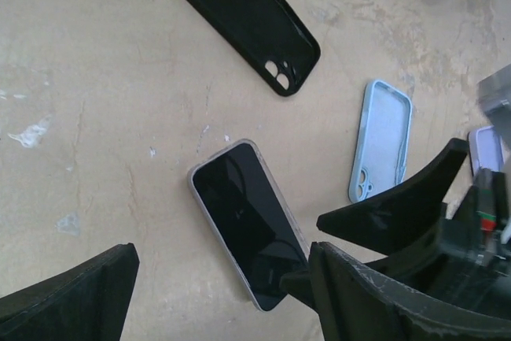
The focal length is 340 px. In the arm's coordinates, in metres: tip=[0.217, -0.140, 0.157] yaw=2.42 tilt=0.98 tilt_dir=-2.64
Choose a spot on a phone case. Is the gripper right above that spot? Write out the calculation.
Phone case: at (260, 27)
Going straight down, the gripper lands at: (148, 232)
Gap right in the image ≈ 0.100 m
Gap up in the image ≈ 0.197 m
Image right, in the arm's axes = (cos(yaw), sin(yaw)) = (cos(2.42), sin(2.42)) = (-0.751, 0.661)
Image up, in the arm's axes = (-sin(yaw), cos(yaw)) = (-0.661, -0.751)
Move = gap right × image right + gap up × image up = 0.100 × (-0.751, 0.661) + 0.197 × (-0.661, -0.751) = (-0.205, -0.082) m
Target = tip + move = (0.217, -0.140) + (-0.205, -0.082) = (0.012, -0.222) m
Distance to move = √((-0.205)² + (-0.082)²) = 0.221 m
Lined up (within 0.02 m)? 0.221 ≥ 0.02, so no
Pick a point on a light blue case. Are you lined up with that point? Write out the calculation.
Light blue case: at (379, 165)
Going straight down, the gripper lands at: (148, 232)
Gap right in the image ≈ 0.270 m
Gap up in the image ≈ 0.074 m
Image right, in the arm's axes = (cos(yaw), sin(yaw)) = (cos(2.42), sin(2.42)) = (-0.751, 0.661)
Image up, in the arm's axes = (-sin(yaw), cos(yaw)) = (-0.661, -0.751)
Move = gap right × image right + gap up × image up = 0.270 × (-0.751, 0.661) + 0.074 × (-0.661, -0.751) = (-0.252, 0.123) m
Target = tip + move = (0.217, -0.140) + (-0.252, 0.123) = (-0.035, -0.017) m
Distance to move = √((-0.252)² + 0.123²) = 0.280 m
Lined up (within 0.02 m)? 0.280 ≥ 0.02, so no
